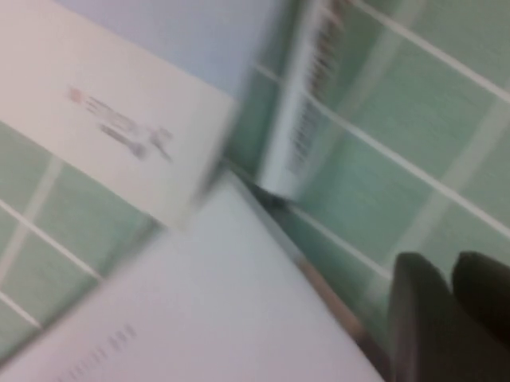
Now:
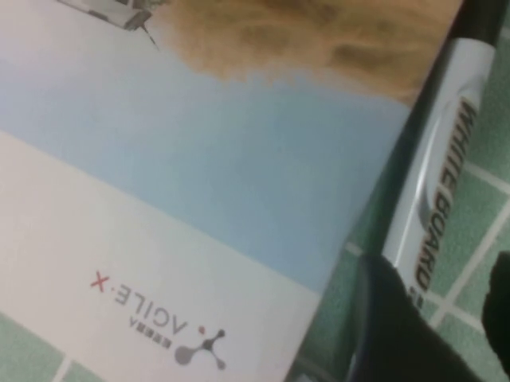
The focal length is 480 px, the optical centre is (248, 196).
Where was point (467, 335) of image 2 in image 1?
[361, 156]
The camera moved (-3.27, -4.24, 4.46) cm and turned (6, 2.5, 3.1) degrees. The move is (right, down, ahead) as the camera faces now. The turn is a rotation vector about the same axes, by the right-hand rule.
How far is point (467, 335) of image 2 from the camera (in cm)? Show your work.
Match in image 1: (361, 156)
Lens distortion: small
Without the rotation = (361, 156) rotated by (-6, -2.5, -3.1) degrees = (338, 201)
Shift in y = 201 − 335 = -134 px
Pixels from centre = 201 − 196 = 5 px
Depth = (focal length × move down − pixels from centre × move ahead) / shift = (480 × (-4.24) − 5 × 4.46) / (-134) = (-2035.2 − 22.3) / (-134) = -2057.5 / (-134) = 15.4 cm
